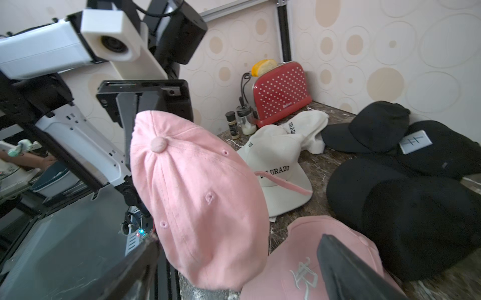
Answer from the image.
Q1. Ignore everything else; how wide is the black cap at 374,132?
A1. 12.1 centimeters

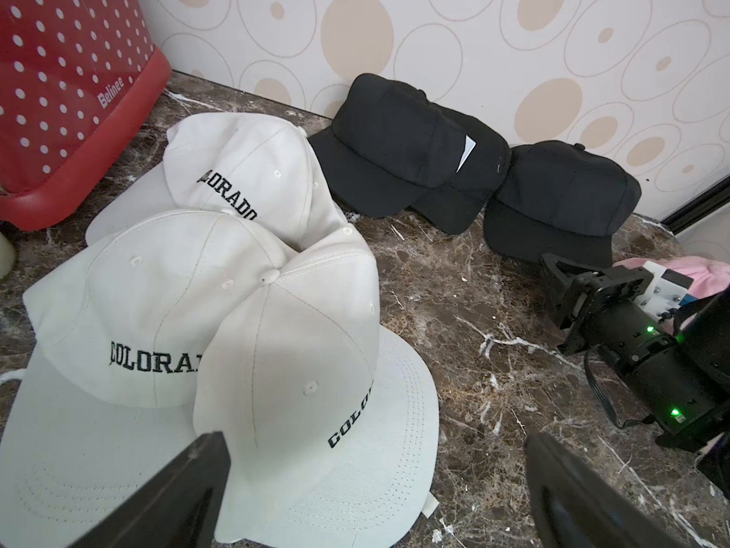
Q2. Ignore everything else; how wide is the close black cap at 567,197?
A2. 17.2 centimeters

